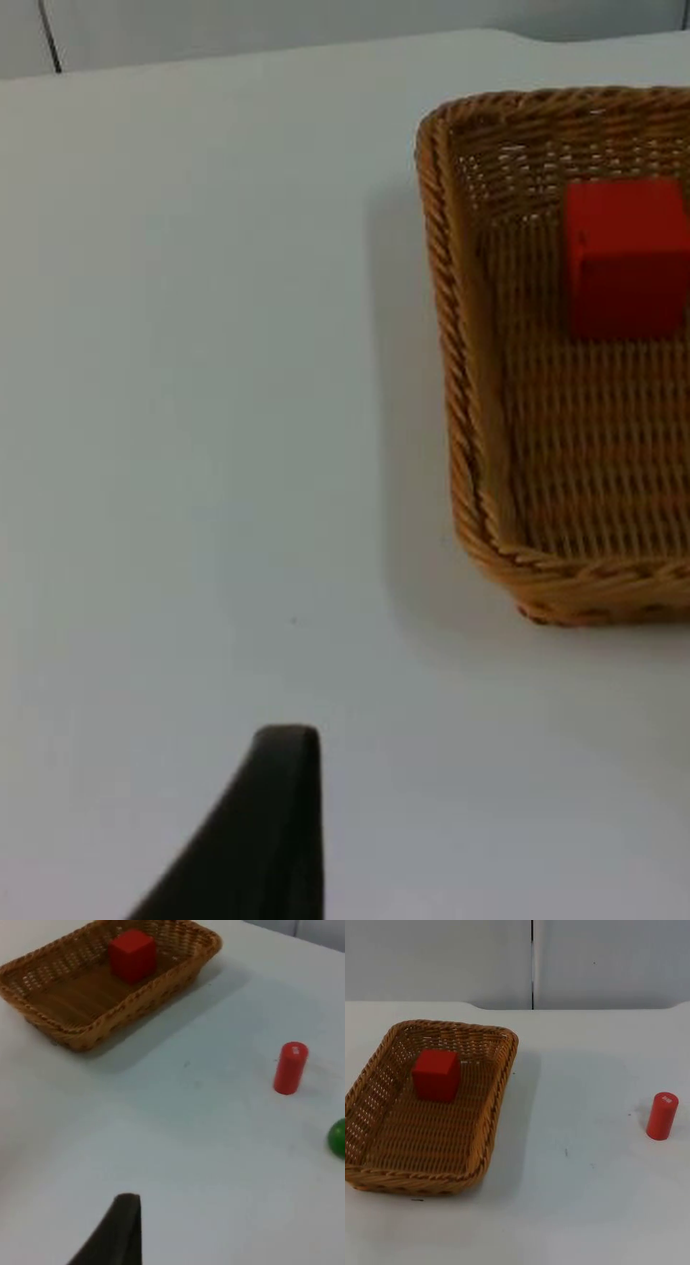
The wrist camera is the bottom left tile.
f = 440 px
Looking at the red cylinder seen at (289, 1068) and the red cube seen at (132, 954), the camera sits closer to the red cylinder.
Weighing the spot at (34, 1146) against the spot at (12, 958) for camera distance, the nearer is the spot at (34, 1146).
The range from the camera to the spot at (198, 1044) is 587 millimeters.
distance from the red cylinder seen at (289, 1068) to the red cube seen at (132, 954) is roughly 282 millimeters
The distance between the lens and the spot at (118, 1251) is 82 millimeters.
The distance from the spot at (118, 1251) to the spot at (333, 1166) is 414 millimeters.
